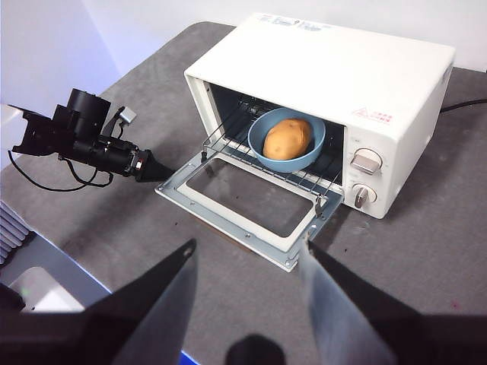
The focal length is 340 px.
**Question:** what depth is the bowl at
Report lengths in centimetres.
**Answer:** Depth: 55.8 cm.

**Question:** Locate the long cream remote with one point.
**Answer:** This image doesn't seem to have a long cream remote in it.

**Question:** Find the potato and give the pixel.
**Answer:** <288, 138>

